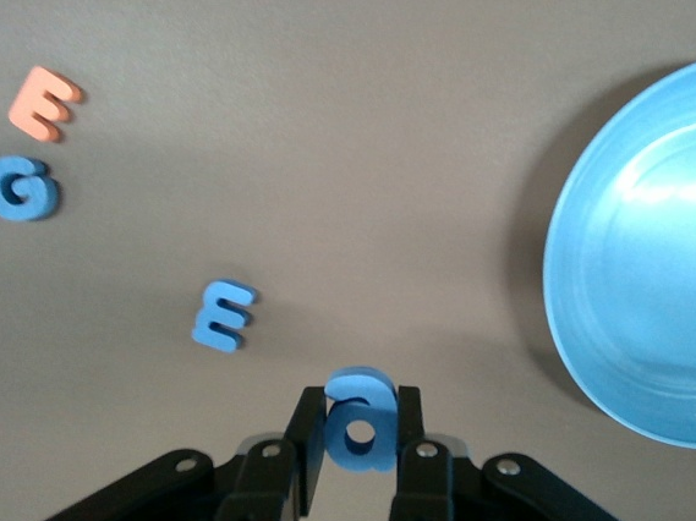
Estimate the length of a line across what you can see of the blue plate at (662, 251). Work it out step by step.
Actual size ≈ 17.9 cm
Edges: (661, 81), (661, 440)
Size in pixels = 440 - 81 = 359 px
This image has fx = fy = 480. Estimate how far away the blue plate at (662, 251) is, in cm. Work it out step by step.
Depth = focal length × actual size / size in pixels = 480 × 17.9 / 359 = 23.9 cm
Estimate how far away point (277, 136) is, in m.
0.238
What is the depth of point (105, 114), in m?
0.234
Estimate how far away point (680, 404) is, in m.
0.258
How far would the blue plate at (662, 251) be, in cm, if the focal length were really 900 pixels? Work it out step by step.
Depth = focal length × actual size / size in pixels = 900 × 17.9 / 359 = 44.9 cm
